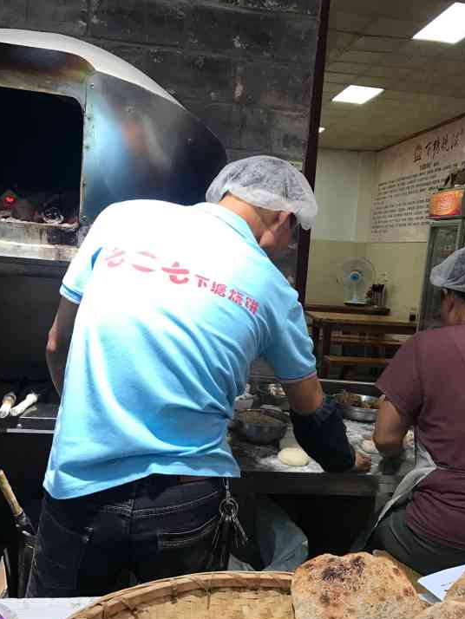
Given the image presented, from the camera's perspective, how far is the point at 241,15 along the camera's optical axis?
2.98 meters

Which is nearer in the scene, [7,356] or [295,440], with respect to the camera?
[295,440]

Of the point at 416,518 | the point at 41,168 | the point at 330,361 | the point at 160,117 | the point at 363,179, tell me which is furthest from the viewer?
the point at 363,179

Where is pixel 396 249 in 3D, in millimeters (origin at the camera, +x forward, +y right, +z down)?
(10461, 2741, -1001)

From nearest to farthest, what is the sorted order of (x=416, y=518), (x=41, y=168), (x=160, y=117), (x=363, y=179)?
(x=416, y=518)
(x=160, y=117)
(x=41, y=168)
(x=363, y=179)

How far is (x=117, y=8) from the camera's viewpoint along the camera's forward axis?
292 cm

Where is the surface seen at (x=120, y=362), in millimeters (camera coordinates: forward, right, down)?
(1430, -253, 121)

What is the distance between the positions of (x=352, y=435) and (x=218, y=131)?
155 cm

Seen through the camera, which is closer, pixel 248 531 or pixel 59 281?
pixel 248 531

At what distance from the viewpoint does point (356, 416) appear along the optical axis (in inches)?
107

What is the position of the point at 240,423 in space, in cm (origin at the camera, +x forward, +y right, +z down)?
(240, 3, 44)

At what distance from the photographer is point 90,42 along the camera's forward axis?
9.56ft

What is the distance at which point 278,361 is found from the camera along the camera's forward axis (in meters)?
1.71

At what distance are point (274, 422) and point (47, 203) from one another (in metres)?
1.28

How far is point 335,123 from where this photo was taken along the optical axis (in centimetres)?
976

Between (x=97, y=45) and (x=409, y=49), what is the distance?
4.10 m

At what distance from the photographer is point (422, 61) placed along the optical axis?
6372mm

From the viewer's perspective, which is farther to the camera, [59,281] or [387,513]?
[59,281]

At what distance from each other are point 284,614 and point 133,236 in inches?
36.0

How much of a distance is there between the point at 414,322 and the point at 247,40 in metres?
6.11

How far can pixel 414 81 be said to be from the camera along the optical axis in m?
7.13

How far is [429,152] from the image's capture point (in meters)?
9.38

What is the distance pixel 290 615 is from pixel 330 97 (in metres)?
8.00
